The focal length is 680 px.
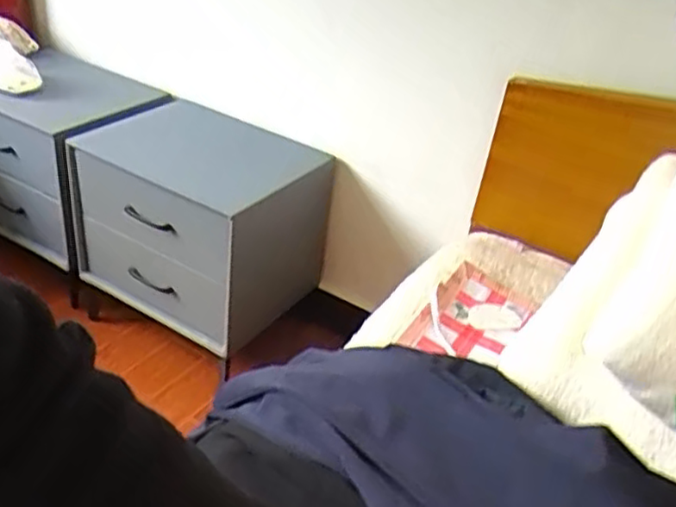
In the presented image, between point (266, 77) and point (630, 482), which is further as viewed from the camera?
point (266, 77)

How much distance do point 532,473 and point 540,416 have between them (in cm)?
10.7

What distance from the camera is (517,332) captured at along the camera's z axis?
95.8 centimetres

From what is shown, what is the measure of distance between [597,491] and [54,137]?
1265mm

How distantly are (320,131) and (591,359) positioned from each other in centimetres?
87.2

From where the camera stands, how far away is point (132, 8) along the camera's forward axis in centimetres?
172.3

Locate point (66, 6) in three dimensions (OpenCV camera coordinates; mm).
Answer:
(-729, -664, 1831)

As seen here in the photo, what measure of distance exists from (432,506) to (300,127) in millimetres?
1063

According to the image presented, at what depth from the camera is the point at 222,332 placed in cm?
138.5

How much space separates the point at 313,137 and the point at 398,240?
302 millimetres

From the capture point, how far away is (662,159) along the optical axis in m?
0.914

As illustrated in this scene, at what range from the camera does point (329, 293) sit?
1622 mm

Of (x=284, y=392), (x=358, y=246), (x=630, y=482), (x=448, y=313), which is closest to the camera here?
(x=630, y=482)

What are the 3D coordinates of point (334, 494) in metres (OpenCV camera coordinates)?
(-0.003, 0.223, 0.629)

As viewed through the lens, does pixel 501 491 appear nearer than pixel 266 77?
Yes

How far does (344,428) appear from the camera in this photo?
2.245 ft

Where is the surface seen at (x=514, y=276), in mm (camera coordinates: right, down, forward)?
(297, 39, 1149)

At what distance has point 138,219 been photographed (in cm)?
137.5

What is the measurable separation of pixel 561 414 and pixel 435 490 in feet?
0.707

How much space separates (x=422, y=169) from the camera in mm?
1276

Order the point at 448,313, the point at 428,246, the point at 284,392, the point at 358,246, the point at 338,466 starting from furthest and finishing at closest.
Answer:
the point at 358,246, the point at 428,246, the point at 448,313, the point at 284,392, the point at 338,466

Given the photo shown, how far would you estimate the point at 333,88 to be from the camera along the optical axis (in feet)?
4.429

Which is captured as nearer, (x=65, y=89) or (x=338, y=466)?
(x=338, y=466)
